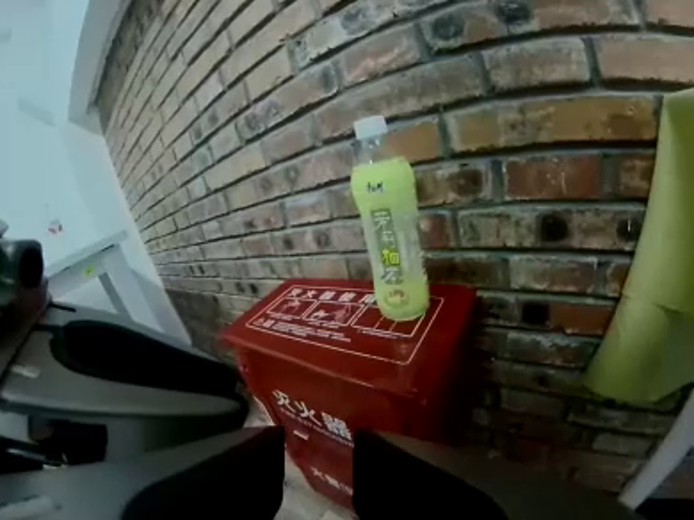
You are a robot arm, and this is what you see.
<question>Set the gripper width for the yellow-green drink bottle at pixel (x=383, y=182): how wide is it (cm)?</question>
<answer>5.4 cm wide.</answer>
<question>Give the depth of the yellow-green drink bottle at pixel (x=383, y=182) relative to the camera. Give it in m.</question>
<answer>0.233 m from the camera.</answer>
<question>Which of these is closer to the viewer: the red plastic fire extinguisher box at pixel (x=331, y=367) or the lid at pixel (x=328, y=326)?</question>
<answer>The red plastic fire extinguisher box sits closer.</answer>
